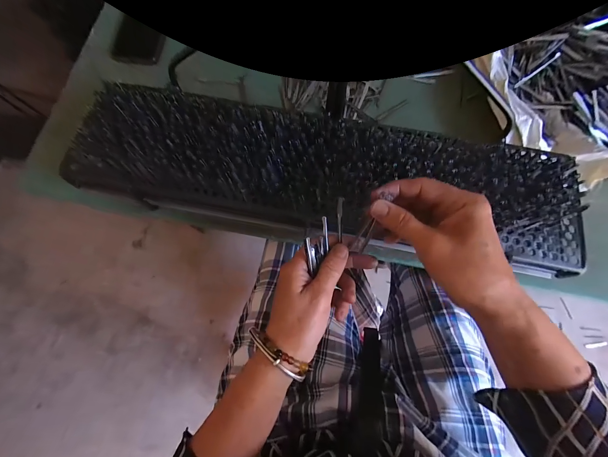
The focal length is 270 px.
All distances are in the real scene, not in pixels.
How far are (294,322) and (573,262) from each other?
1.009 feet

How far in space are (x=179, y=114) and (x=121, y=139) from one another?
75 mm

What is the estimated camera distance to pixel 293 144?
0.310 m

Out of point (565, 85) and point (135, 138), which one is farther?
point (565, 85)

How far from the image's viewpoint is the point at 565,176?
30.2 centimetres

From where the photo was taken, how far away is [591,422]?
0.585 feet

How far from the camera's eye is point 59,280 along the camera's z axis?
1.390 meters

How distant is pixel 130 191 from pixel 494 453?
53.9 centimetres

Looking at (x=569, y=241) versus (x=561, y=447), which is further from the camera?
(x=569, y=241)

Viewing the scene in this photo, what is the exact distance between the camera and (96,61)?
481 mm

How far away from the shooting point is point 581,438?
182mm

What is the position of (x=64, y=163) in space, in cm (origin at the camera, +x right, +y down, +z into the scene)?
(-29.1, -7.9, 32.7)

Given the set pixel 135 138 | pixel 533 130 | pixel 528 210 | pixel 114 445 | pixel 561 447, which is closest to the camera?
pixel 561 447

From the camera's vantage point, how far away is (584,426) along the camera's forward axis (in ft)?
0.593

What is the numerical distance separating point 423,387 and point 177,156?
416 millimetres

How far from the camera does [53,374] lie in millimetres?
1002

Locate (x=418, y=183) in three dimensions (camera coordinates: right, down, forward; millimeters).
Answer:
(95, -38, 223)

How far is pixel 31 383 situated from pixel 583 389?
1470 mm

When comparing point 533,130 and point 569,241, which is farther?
point 533,130

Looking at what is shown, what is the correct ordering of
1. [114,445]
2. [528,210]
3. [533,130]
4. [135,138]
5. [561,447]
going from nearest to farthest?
[561,447] → [528,210] → [135,138] → [533,130] → [114,445]

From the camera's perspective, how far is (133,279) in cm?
114.3

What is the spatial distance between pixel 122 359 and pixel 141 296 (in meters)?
0.254

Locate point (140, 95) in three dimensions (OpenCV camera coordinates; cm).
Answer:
(-20.4, -16.5, 33.4)
